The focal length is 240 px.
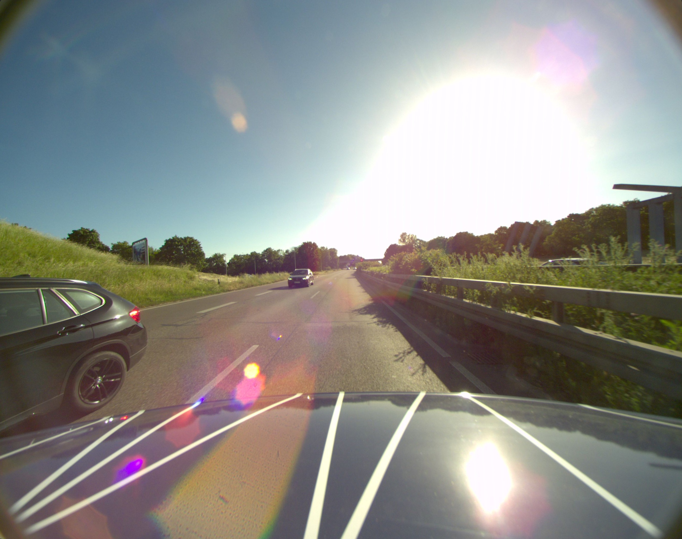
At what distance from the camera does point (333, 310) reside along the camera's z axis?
31.1 ft

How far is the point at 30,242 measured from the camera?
18183 mm

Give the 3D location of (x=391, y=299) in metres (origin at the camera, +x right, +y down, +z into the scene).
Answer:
(2.24, 1.25, 10.95)

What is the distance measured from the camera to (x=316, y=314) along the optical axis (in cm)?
876

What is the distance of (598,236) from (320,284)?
10102 centimetres

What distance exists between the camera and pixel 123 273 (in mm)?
15557

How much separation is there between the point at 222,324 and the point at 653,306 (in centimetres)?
901

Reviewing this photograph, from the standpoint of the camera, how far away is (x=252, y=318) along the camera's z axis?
331 inches

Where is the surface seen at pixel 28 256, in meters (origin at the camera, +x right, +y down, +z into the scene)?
(-21.04, -1.04, 16.06)

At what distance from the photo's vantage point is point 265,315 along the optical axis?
28.6 feet

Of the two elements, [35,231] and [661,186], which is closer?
[35,231]

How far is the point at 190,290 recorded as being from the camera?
15.8 m

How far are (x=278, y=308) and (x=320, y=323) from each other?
372cm

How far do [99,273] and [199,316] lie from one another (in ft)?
33.3

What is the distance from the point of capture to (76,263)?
743 inches

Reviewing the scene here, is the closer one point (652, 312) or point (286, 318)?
point (652, 312)

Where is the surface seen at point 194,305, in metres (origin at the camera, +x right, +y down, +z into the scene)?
(-7.31, 1.67, 11.84)

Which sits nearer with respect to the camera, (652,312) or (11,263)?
(652,312)

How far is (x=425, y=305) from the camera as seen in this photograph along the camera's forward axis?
6768 millimetres

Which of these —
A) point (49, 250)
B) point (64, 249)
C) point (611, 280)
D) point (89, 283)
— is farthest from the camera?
point (64, 249)

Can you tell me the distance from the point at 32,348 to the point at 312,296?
1208cm

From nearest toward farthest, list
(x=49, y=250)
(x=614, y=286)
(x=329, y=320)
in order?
(x=614, y=286)
(x=329, y=320)
(x=49, y=250)

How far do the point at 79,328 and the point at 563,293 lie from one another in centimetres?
693
